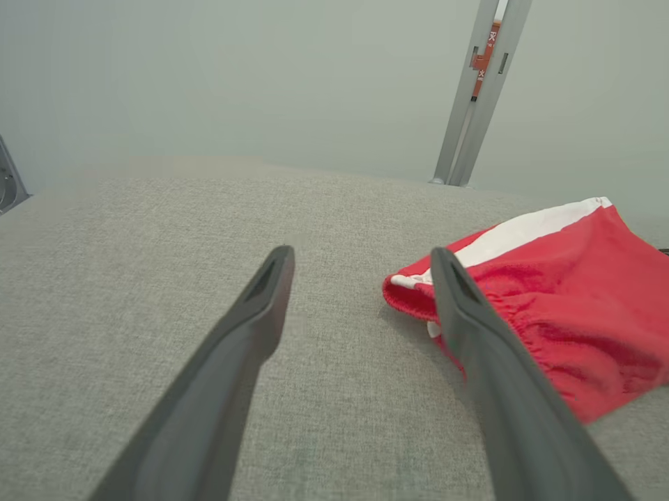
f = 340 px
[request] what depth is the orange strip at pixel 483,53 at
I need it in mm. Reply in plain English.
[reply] Along the camera's viewing axis, the orange strip at pixel 483,53 is 577 millimeters out.
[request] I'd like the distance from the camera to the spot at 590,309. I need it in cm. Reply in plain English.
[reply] The distance between the lens and the spot at 590,309 is 20.7 centimeters.
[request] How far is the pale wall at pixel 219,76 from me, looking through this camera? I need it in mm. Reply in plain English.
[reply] The estimated depth of the pale wall at pixel 219,76 from the camera is 648 millimeters.
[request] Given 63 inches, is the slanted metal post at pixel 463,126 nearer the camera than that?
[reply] yes
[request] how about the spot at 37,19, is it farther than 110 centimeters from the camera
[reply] no
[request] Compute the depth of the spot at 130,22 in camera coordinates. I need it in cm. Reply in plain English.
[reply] From where the picture was taken, the spot at 130,22 is about 60.3 centimeters away.
